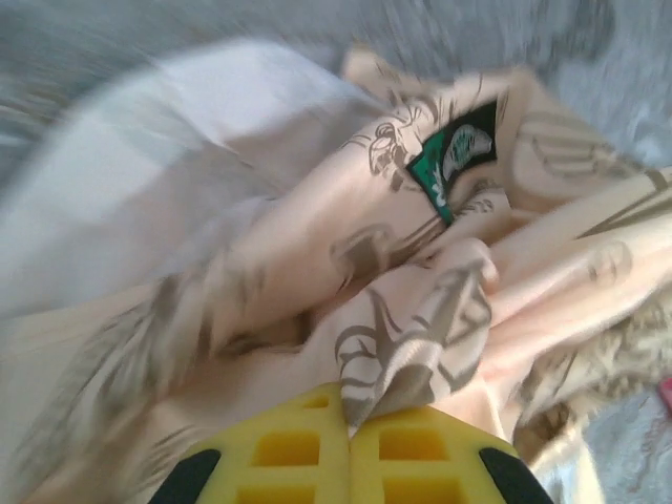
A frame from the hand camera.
Query: How far does the spot at pixel (240,39) lie from the point of view of this shot? Reply in plain English.
Result: About 21.8 centimetres.
Query: What's the distance from my viewpoint to the spot at pixel (554,281)? Reply in plain English.
Result: I'd say 11.3 centimetres.
Query: what depth is the spot at pixel (492,384) at
Reply in plain English.
Result: 10.9 centimetres.
Query: Is the spot at pixel (343,407) further away from the camera than the spot at pixel (433,183)?
Result: no
Query: What depth would a depth sensor at the camera report for the spot at pixel (129,225)? Reply in plain English.
Result: Roughly 18.0 centimetres.
Query: what is distance between the spot at pixel (492,384) and the spot at pixel (554,281)
Reply in plain English.
Result: approx 3.3 centimetres
